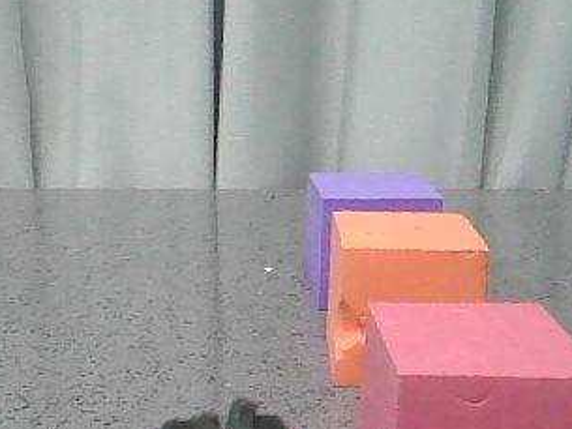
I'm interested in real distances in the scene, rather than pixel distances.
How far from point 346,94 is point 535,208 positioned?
6.63 inches

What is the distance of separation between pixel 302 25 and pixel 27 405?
43.6 centimetres

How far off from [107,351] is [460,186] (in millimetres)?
401

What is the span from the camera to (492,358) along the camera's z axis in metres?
0.274

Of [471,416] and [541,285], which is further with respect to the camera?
[541,285]

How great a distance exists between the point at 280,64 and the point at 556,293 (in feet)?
0.984

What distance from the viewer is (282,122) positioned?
2.400 feet

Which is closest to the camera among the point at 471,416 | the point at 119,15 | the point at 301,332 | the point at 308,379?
the point at 471,416

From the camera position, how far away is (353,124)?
2.414 feet

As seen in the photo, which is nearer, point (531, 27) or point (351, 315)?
point (351, 315)

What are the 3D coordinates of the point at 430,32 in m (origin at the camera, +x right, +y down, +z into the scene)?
(0.107, -0.135, 0.707)

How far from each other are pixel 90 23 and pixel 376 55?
8.59 inches

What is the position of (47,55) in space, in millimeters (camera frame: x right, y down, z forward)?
(-184, -123, 709)

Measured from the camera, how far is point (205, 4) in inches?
27.50

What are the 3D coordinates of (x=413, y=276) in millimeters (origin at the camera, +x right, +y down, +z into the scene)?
(51, 25, 375)

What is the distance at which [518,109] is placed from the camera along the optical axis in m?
0.736

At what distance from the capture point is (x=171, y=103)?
717mm

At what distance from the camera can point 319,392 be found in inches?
15.06

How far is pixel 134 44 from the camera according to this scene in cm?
70.3

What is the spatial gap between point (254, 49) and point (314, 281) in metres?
0.268

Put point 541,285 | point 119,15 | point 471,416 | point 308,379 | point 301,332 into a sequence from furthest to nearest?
1. point 119,15
2. point 541,285
3. point 301,332
4. point 308,379
5. point 471,416

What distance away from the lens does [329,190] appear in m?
0.478

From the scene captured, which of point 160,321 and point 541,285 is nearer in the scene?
point 160,321
